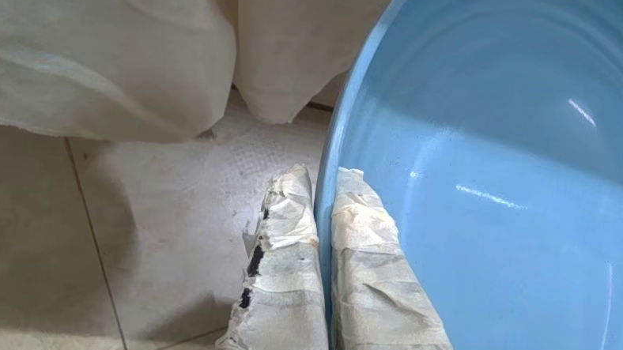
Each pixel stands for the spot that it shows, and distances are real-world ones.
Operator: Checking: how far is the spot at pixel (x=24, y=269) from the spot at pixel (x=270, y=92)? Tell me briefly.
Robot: Straight line: 35.9 centimetres.
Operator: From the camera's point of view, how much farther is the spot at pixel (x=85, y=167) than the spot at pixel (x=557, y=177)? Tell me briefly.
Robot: Depth difference is 41.6 centimetres.
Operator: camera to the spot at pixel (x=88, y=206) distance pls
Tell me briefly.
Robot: Looks like 59.8 centimetres.
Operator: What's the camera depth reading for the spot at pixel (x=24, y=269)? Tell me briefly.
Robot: Around 56.7 centimetres.
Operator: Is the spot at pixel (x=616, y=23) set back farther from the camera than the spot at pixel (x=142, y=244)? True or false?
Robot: false
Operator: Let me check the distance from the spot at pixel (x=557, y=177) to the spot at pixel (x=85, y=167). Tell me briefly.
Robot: I'd say 54.6 centimetres.
